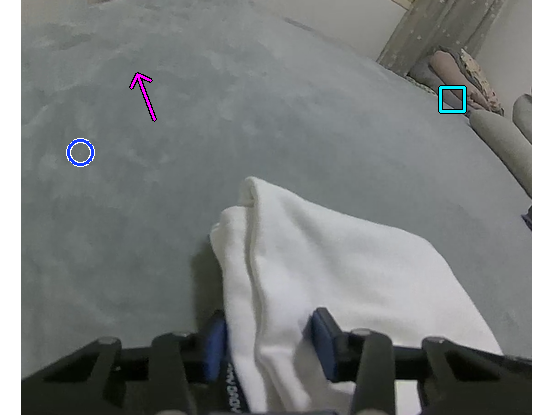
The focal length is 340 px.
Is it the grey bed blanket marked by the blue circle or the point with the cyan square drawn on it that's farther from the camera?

The point with the cyan square drawn on it is more distant.

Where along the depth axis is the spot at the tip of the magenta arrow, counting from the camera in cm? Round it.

Close to 30 centimetres.

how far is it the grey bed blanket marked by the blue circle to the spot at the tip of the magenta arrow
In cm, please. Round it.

The distance is about 15 centimetres.

